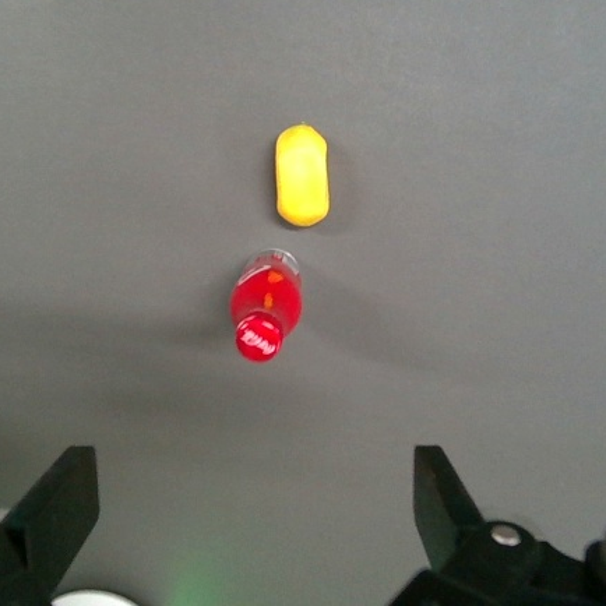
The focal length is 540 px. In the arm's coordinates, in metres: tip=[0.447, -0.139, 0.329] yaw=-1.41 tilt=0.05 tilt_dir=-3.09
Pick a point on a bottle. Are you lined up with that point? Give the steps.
Bottle: pixel (265, 302)
Where the gripper would land: (270, 306)
Gap right in the image ≈ -0.003 m
Gap up in the image ≈ -0.001 m
Image right, in the arm's axes = (cos(yaw), sin(yaw)) = (cos(-1.41), sin(-1.41)) = (0.160, -0.987)
Image up, in the arm's axes = (-sin(yaw), cos(yaw)) = (0.987, 0.160)
Move = gap right * image right + gap up * image up = -0.003 * (0.160, -0.987) + (-0.001) * (0.987, 0.160) = (-0.001, 0.003) m
Target = tip + move = (0.447, -0.139) + (-0.001, 0.003) = (0.446, -0.136) m
Distance to move = sqrt((-0.001)^2 + 0.003^2) = 0.003 m
Lined up (within 0.02 m)? 0.003 < 0.02, so yes
